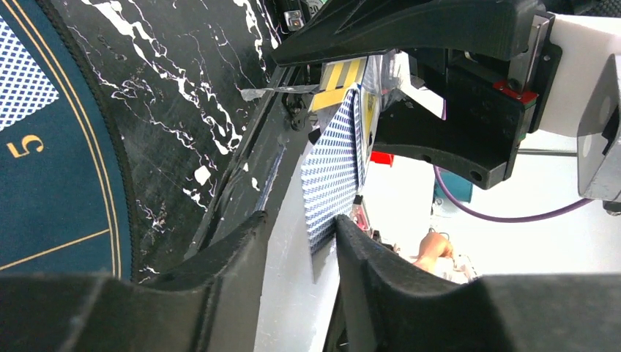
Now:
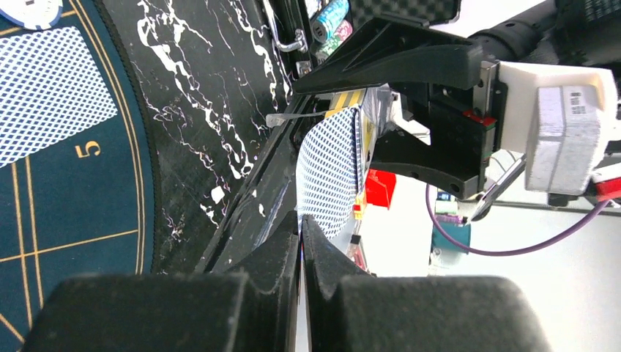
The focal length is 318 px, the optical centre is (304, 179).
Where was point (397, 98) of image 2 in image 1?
[404, 61]
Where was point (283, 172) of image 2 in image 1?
[277, 140]
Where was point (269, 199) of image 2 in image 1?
[263, 170]
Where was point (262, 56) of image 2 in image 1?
[243, 7]
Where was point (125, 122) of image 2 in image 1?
[72, 106]
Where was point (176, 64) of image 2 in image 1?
[133, 26]
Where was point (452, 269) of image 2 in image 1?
[454, 218]
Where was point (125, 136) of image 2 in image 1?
[75, 123]
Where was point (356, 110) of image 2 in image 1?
[354, 91]
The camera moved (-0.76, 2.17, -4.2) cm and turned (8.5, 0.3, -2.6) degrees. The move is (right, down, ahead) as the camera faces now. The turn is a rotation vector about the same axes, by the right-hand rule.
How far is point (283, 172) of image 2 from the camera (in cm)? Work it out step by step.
Same point in image 1: (277, 140)
Lens distortion: small
Without the rotation = (277, 140) rotated by (-8.5, -0.3, 2.6) degrees = (276, 186)
Parallax in y = 186 - 172 = 14 px
Pixels from centre = 186 - 179 = 7 px
Depth = (focal length * move down - pixels from centre * move ahead) / parallax = (318 * 2.17 - 7 * (-4.2)) / 14 = (690.06 - (-29.4)) / 14 = 719.46 / 14 = 51.4 cm
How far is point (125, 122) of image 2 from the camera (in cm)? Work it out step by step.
Same point in image 1: (72, 106)
Lens distortion: small
Without the rotation = (72, 106) rotated by (-8.5, -0.3, 2.6) degrees = (78, 144)
Parallax in x = 78 - 125 = -47 px
Pixels from centre = 78 - 304 = -226 px
Depth = (focal length * move right - pixels from centre * move ahead) / parallax = (318 * (-0.76) - (-226) * (-4.2)) / (-47) = (-241.68 - 949.2) / (-47) = -1190.88 / (-47) = 25.3 cm
